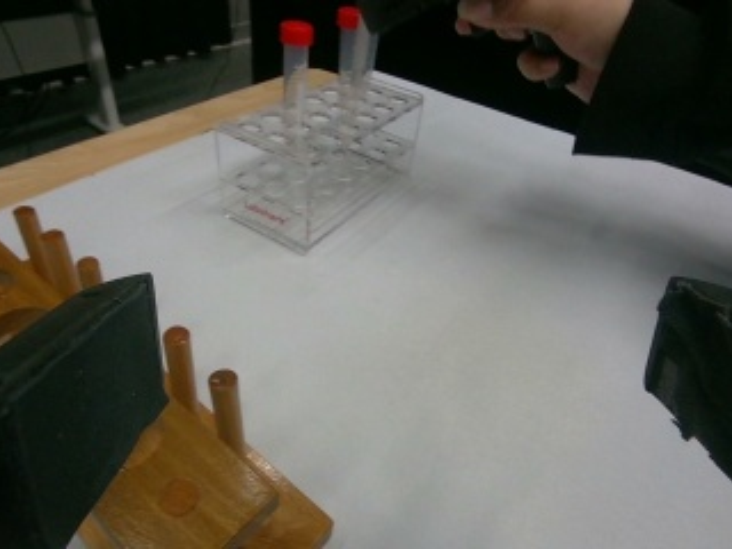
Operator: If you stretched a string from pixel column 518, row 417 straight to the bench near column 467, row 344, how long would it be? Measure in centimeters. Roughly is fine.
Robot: 5
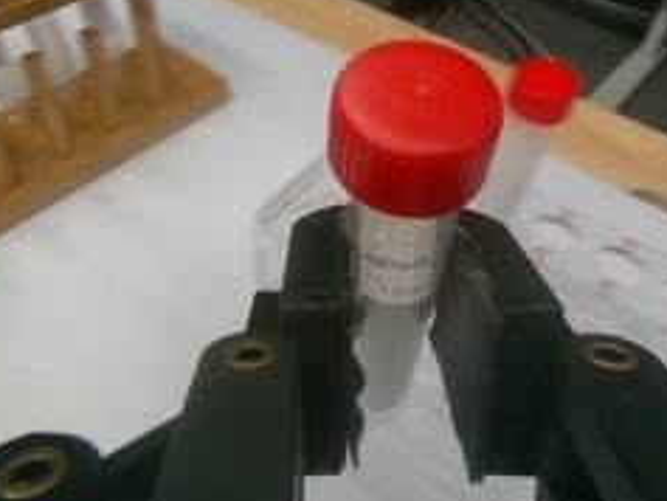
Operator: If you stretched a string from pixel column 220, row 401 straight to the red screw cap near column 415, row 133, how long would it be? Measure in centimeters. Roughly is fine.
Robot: 3
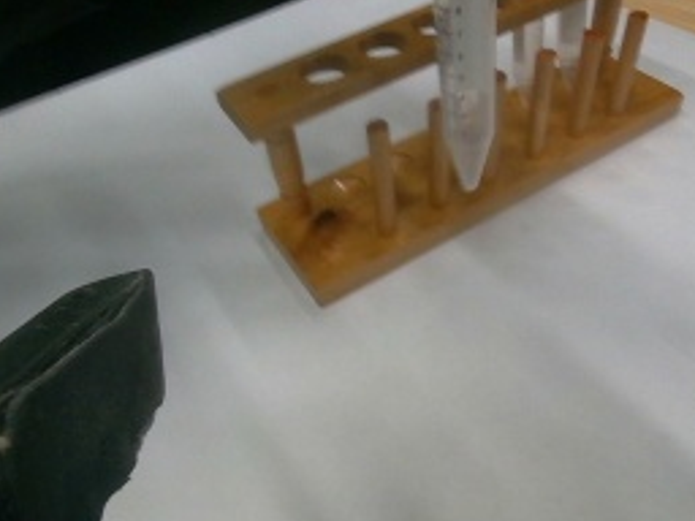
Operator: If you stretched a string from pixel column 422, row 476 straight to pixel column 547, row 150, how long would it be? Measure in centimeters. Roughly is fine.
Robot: 18
